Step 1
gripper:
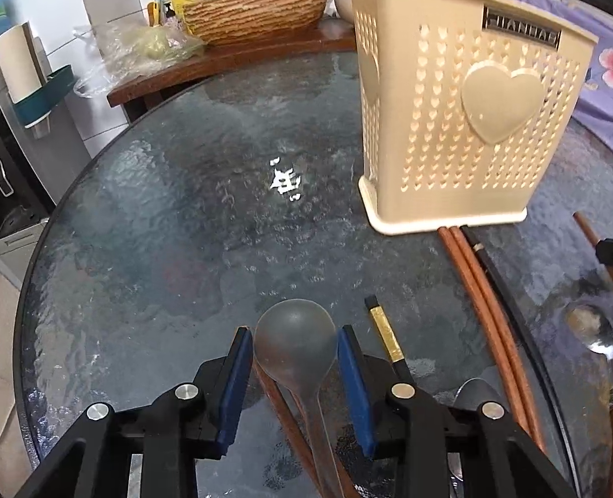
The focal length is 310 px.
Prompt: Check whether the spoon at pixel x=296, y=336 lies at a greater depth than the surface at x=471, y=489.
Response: Yes

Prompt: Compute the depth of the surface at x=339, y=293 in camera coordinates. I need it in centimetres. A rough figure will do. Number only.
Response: 18

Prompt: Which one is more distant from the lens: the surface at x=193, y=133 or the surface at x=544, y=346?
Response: surface at x=193, y=133

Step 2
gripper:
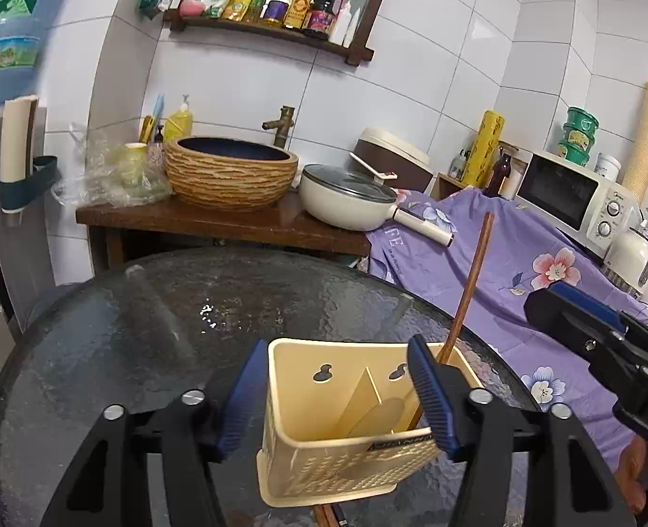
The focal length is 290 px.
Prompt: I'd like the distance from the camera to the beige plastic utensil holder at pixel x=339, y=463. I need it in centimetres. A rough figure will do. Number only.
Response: 13

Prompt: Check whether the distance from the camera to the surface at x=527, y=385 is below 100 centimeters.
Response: Yes

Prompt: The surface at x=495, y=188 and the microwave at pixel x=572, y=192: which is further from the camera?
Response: surface at x=495, y=188

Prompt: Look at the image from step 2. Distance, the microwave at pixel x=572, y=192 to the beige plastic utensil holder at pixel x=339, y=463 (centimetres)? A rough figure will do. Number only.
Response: 104

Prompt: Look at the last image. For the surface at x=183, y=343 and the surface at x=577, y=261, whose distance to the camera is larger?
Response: surface at x=577, y=261

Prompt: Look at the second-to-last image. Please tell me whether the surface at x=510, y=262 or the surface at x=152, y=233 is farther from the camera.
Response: surface at x=152, y=233

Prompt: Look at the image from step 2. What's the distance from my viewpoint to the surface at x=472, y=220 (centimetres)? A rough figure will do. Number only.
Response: 96

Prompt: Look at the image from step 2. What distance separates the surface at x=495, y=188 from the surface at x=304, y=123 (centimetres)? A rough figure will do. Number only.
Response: 77

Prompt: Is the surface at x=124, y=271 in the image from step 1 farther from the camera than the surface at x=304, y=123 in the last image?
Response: No

